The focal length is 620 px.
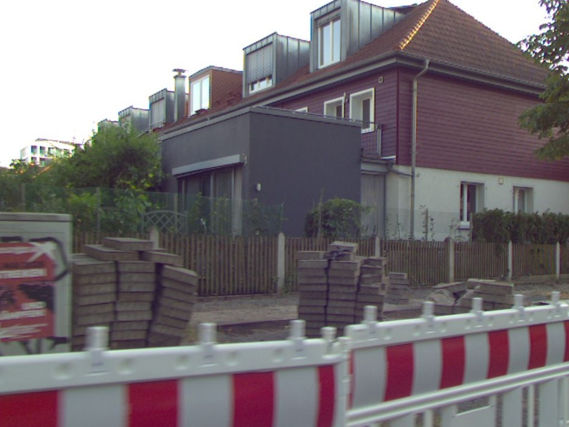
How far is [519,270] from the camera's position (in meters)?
17.0

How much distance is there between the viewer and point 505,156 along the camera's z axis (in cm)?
1947

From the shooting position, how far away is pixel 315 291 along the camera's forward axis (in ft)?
22.4

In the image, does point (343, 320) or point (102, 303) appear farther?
point (343, 320)

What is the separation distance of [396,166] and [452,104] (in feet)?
9.08

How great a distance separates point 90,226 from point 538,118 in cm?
872

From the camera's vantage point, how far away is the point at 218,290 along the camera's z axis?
1077cm

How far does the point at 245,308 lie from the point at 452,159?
1115cm

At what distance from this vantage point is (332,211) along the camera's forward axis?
42.0 feet

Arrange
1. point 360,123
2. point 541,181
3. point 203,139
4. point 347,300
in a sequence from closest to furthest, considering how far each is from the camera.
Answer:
point 347,300
point 203,139
point 360,123
point 541,181

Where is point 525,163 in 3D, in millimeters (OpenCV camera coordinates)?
(7837, -1574, 20045)

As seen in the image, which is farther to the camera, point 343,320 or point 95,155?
point 95,155

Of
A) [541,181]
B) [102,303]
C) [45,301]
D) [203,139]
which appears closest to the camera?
[45,301]

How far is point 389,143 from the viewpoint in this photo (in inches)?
688

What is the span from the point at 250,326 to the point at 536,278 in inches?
454

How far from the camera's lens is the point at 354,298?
6746mm

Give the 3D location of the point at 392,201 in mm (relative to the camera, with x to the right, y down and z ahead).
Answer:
(3036, -331, 17396)

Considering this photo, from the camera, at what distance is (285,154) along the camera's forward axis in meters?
15.5

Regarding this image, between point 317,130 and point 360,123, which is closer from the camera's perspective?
point 317,130

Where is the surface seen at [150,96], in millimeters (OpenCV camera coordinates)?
(-7450, -6308, 35030)

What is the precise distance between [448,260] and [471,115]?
565cm

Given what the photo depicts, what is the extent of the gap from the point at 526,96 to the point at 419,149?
515 centimetres

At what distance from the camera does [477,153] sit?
1881 centimetres
